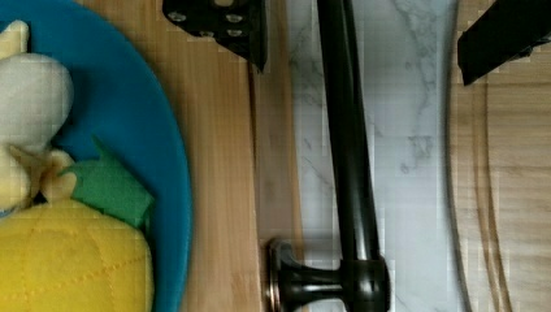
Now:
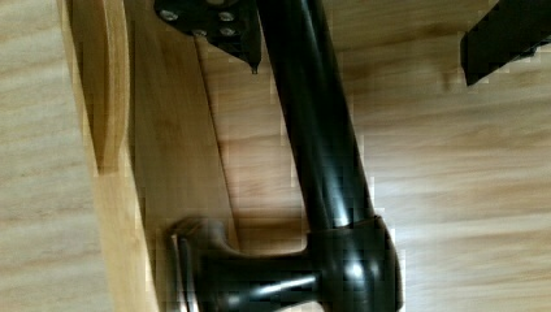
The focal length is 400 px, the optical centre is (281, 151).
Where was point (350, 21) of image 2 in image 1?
out of view
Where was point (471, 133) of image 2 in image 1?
out of view
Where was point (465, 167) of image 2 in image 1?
out of view
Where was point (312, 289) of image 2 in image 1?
moved
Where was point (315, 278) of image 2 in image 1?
moved
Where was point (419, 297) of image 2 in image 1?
out of view
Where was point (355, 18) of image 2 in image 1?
out of view
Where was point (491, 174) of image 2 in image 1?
out of view
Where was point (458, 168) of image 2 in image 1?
out of view
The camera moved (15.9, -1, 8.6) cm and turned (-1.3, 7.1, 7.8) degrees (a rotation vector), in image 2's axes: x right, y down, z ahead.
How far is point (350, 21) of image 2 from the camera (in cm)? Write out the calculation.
In image 1: out of view, so can't triangulate
Depth ≈ 20.4 cm
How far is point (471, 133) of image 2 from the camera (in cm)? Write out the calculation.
In image 1: out of view, so can't triangulate
Depth ≈ 19.4 cm
